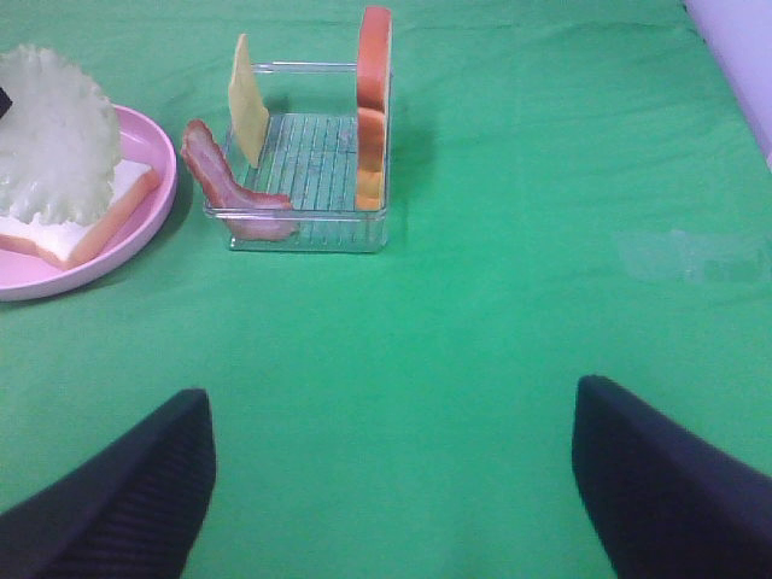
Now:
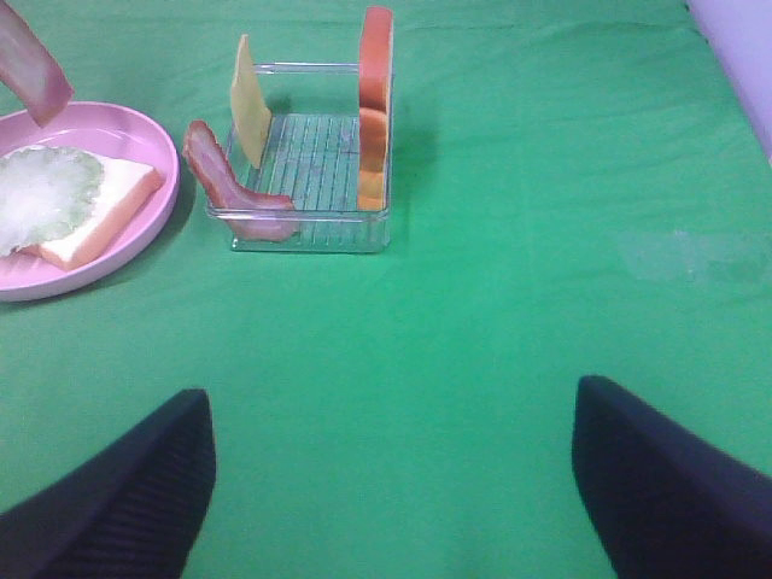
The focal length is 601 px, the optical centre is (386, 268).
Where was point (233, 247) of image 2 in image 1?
[231, 247]
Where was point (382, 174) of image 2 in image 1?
[381, 173]
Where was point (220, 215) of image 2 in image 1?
[218, 214]
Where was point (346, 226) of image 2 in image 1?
[344, 225]
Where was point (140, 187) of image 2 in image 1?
[138, 186]
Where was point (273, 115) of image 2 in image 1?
[271, 114]
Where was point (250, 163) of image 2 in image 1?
[248, 162]
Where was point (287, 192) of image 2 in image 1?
[285, 191]
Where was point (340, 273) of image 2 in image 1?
[339, 272]
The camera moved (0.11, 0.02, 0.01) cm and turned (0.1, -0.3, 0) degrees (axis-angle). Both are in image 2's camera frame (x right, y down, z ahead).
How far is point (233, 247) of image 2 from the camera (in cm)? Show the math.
In image 1: (231, 247)
Lens distortion: small
Corrected for the turn = (231, 247) rotated by (-0.1, 0.3, 0) degrees = (234, 248)
Shift in x = 234 - 233 = 1 px, too small to triangulate
Depth by eye ~ 47.4 cm
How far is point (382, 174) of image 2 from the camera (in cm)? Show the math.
In image 1: (381, 173)
Lens distortion: small
Corrected for the turn = (381, 173) rotated by (-0.1, 0.3, 0) degrees = (384, 174)
Shift in x = 384 - 382 = 2 px, too small to triangulate
Depth by eye ~ 46.3 cm
